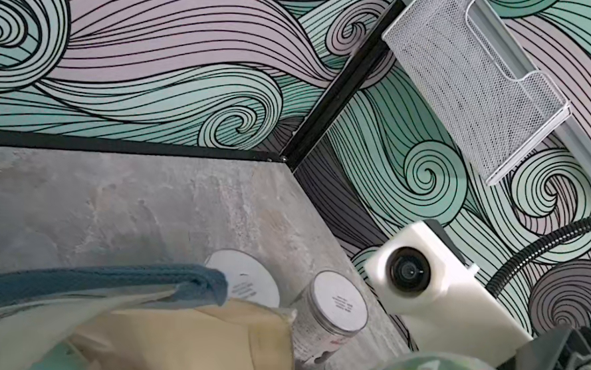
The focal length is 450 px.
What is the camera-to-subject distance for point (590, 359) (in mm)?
123

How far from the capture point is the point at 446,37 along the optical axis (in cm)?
66.8

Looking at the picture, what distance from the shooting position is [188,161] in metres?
0.733

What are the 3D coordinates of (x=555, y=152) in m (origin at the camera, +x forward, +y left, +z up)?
(0.635, -0.399, 0.053)

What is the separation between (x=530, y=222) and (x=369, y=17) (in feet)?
1.356

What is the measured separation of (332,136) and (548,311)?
504mm

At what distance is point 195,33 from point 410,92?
347mm

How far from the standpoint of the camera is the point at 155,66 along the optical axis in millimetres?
667

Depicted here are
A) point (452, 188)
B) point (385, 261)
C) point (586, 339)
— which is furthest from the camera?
point (452, 188)

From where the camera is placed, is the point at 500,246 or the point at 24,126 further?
the point at 500,246

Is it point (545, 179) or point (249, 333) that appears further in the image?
point (545, 179)

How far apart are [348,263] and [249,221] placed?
0.195 m

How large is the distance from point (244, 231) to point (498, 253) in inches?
16.21

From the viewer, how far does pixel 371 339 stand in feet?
2.250

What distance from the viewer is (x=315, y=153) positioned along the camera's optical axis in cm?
92.8

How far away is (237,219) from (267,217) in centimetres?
6.0

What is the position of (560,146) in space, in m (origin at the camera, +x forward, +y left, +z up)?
(0.629, -0.402, 0.062)

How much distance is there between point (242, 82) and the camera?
766mm

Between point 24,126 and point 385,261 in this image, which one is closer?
point 385,261

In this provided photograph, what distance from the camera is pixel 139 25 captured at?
613 mm

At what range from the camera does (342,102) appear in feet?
2.873

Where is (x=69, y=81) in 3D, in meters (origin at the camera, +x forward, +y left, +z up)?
(0.622, 0.241, 0.101)

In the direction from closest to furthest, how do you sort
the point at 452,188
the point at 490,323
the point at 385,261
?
the point at 490,323, the point at 385,261, the point at 452,188
